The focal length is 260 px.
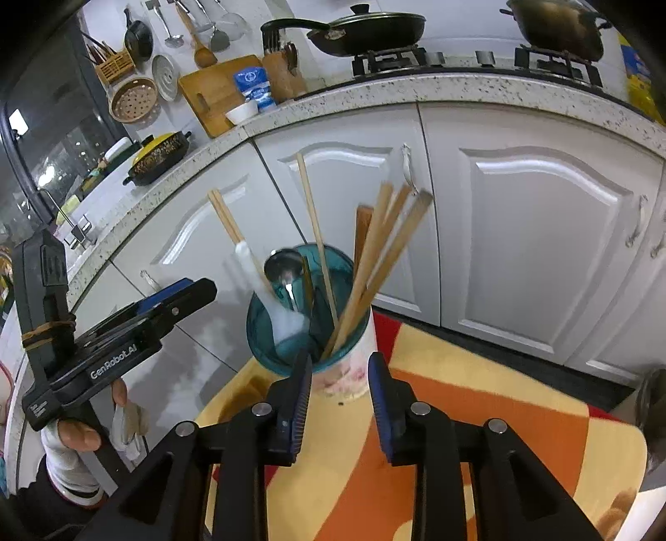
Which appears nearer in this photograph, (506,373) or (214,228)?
(506,373)

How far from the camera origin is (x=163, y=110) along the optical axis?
2.239 ft

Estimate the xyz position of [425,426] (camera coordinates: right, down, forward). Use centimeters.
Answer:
(2.8, 4.1, 7.0)

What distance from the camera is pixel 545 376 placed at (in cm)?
56.4

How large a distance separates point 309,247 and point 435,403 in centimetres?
21.1

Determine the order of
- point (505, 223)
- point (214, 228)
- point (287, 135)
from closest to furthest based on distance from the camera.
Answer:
point (505, 223), point (287, 135), point (214, 228)

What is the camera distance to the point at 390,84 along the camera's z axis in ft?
0.93

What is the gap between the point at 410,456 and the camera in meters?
0.07

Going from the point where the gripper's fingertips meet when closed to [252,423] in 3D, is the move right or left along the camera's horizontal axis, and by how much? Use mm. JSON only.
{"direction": "left", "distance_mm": 28}

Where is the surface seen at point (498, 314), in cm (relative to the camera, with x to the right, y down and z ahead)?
(42.6, 5.0, 57.5)

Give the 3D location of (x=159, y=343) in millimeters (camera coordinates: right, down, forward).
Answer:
(-97, 27, 116)

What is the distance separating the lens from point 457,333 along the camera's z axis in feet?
2.52

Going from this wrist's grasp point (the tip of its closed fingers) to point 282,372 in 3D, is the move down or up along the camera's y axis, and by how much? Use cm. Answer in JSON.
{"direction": "down", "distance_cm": 2.7}

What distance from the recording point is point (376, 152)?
43.5 cm

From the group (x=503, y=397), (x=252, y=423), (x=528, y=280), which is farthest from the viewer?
(x=528, y=280)

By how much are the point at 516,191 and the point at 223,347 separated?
79.9 centimetres

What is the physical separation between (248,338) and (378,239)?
0.516ft

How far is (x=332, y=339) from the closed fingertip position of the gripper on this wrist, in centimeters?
8.4

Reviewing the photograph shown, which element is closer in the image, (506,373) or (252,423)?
(252,423)

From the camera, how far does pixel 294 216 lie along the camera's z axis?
0.76 metres

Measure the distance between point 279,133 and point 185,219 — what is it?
0.983 ft

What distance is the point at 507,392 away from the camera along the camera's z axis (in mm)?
217

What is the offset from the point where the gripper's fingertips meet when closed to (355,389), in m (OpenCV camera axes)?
(0.019, 0.061, 0.124)

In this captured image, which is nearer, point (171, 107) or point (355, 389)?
point (355, 389)

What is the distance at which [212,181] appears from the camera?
1.735 ft

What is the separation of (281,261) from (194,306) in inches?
4.09

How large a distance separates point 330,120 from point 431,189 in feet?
0.78
